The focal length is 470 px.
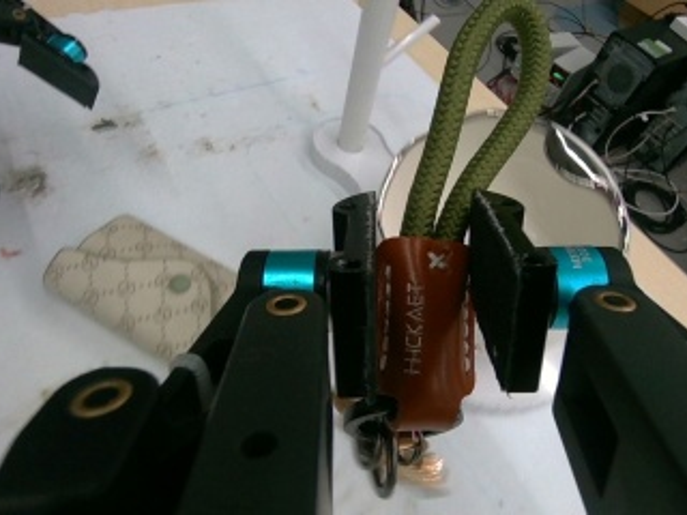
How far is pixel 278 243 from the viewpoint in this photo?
312mm

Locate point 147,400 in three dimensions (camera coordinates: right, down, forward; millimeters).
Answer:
(-24, 17, 59)

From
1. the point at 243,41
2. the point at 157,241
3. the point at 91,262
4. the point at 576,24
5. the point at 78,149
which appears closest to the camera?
the point at 91,262

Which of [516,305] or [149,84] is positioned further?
[149,84]

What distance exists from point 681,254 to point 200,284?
1443mm

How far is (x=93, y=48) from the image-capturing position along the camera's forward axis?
0.397 m

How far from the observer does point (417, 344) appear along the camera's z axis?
0.340ft

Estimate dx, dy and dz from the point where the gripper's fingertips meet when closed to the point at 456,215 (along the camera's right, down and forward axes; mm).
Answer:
(8, -17, 0)

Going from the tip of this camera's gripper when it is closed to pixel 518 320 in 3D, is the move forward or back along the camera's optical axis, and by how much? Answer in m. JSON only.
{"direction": "back", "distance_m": 0.029}

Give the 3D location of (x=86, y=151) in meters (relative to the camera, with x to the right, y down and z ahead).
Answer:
(-0.174, -0.073, 0.334)

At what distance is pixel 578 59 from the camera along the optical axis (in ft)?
5.018

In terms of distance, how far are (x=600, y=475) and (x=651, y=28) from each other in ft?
5.368

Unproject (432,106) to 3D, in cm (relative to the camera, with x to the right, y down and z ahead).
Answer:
(8.2, -13.9, 42.2)

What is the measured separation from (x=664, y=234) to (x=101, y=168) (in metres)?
1.459

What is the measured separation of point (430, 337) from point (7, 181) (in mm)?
316

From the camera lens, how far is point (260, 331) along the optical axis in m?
0.069

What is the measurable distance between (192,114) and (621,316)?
1.184 feet

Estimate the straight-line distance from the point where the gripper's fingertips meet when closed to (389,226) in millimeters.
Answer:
135

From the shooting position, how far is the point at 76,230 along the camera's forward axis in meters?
0.297

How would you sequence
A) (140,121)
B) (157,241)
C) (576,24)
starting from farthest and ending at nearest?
(576,24) > (140,121) > (157,241)

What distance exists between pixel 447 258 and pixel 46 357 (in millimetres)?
234

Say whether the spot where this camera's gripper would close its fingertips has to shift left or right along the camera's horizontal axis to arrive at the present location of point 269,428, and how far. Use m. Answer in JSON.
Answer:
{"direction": "left", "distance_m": 0.027}

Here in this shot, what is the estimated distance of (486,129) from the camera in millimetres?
262

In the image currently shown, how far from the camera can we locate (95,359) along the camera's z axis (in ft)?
0.833

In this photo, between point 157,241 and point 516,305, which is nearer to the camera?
point 516,305

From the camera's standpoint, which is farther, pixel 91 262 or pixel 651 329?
pixel 91 262

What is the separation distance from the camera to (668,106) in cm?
134.3
